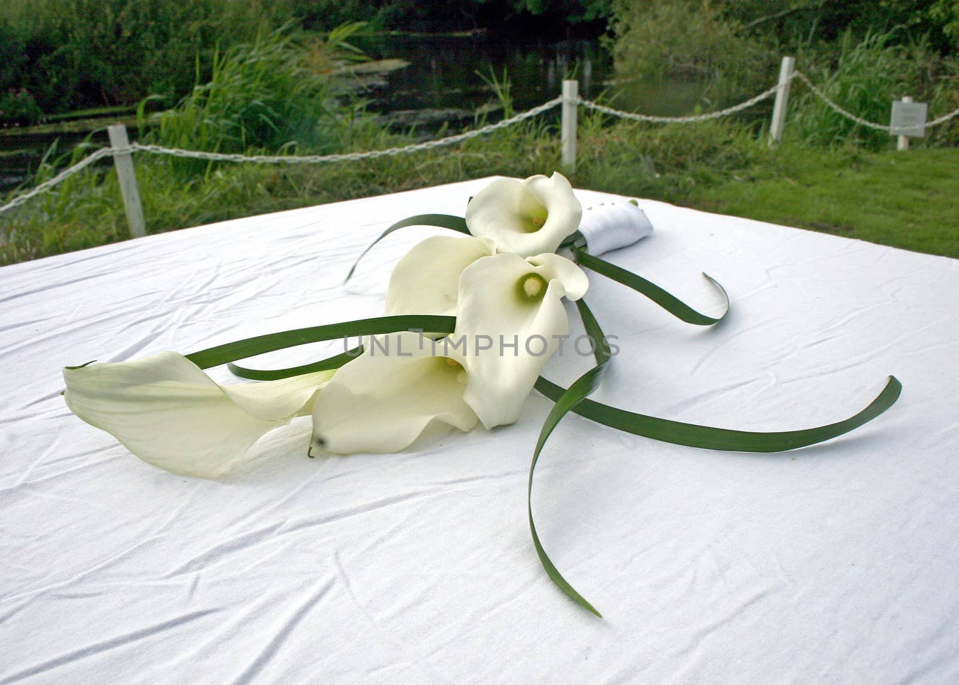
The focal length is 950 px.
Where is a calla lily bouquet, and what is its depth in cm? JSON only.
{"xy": [426, 352], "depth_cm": 54.0}
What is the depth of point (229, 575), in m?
0.485
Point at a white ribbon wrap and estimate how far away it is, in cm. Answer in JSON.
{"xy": [613, 226], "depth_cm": 72.1}
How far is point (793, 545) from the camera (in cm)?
48.8
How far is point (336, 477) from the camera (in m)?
0.525
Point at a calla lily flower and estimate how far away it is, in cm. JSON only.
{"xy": [184, 409], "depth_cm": 52.5}
